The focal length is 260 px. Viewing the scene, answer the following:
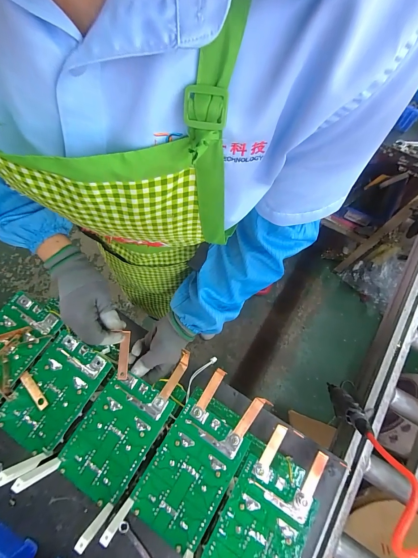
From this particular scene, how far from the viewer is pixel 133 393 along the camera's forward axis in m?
0.425

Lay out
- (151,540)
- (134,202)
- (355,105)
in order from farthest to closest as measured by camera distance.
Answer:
(151,540)
(134,202)
(355,105)

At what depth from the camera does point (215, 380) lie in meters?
0.428

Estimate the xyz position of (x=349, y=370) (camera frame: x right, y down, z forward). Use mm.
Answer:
(651, 425, 1221)

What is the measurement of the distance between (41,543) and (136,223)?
1.954 ft

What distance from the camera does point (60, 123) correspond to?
17.6cm

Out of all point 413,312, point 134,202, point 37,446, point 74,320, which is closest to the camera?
point 134,202

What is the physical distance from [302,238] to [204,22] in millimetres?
246

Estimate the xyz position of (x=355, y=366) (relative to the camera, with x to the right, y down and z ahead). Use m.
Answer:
(0.681, 0.405, 1.224)

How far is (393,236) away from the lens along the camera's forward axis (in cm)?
122.1

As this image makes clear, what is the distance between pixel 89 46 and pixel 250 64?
9.0cm

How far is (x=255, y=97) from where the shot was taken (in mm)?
165

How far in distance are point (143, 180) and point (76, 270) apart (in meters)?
0.233

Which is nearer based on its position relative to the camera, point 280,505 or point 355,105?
point 355,105

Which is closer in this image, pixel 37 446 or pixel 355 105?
pixel 355 105

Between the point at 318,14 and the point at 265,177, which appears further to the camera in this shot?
the point at 265,177

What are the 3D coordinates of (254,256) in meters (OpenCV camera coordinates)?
(0.063, -0.032, 0.364)

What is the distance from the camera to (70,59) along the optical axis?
14.4cm

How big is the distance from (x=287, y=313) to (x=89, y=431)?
3.605ft

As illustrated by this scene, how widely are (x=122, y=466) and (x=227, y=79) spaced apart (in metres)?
0.479

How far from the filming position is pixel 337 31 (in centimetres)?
13.5

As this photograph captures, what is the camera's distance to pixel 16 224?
339mm

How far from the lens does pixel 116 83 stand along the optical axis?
162 mm
